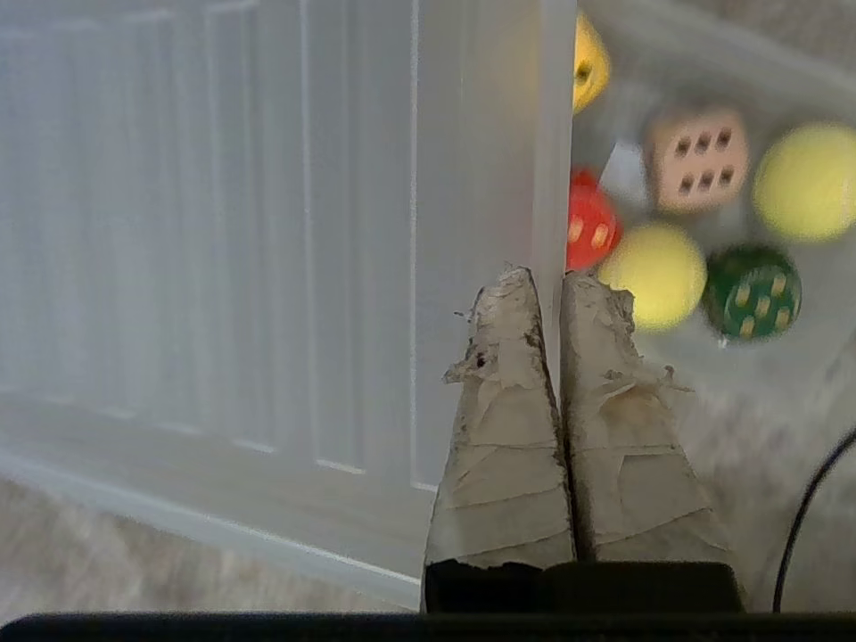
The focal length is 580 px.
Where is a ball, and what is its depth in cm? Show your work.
Location: (661, 272)
Opposite edges: (625, 234), (690, 314)
Apparent size = √((690 − 625)² + (314 − 234)²) = 103 px
Actual size ≈ 6.4 cm
Depth = focal length × actual size ÷ apparent size = 580 × 6.4 ÷ 103 = 36.0 cm
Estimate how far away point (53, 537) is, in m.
0.49
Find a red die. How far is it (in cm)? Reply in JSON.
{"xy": [589, 222], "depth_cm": 34.1}
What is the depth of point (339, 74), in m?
0.17
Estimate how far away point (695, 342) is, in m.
0.42
